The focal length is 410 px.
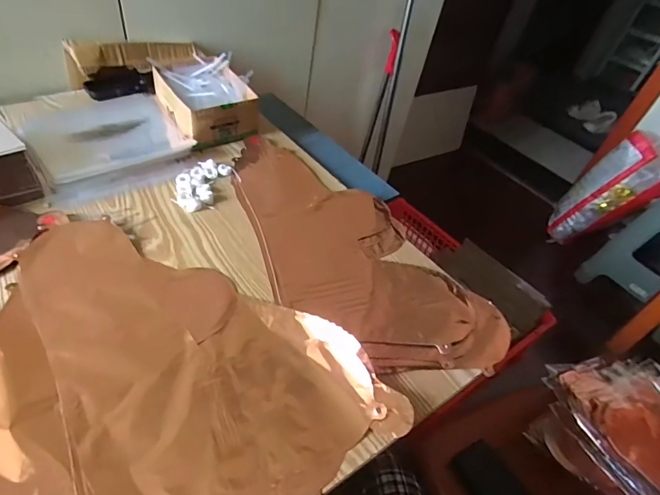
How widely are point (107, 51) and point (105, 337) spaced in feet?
1.97

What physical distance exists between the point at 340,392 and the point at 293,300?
12.9cm

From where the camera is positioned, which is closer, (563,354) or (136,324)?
(136,324)

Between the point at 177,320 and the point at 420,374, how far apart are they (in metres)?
0.27

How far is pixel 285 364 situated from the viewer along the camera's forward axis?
413 mm

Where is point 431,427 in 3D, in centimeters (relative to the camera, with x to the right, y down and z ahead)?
(17.3, 31.3, 73.1)

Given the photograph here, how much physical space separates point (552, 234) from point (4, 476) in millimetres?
2195

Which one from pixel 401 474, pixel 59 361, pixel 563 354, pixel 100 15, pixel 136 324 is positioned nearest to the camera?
pixel 59 361

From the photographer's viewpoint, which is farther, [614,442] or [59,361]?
[614,442]

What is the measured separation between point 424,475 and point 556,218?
5.618 ft

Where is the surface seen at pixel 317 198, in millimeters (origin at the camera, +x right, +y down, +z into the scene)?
(-21, -74, 618)

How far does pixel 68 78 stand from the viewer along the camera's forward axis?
2.466ft

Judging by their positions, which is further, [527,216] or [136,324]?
[527,216]

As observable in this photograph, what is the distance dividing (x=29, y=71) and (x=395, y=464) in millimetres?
920

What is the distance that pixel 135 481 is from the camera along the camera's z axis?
317 millimetres

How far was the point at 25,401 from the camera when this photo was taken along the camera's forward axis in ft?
1.12

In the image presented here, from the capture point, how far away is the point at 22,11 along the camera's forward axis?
64.8 cm

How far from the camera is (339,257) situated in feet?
1.79

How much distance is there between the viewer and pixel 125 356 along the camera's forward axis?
39.2 cm

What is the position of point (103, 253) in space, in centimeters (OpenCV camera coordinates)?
(-27.9, 0.8, 47.4)

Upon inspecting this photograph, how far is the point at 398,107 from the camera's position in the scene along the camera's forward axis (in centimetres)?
152.3

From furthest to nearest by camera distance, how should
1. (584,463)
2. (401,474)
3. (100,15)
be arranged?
(100,15) > (584,463) > (401,474)

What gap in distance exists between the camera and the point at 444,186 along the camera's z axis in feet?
7.20
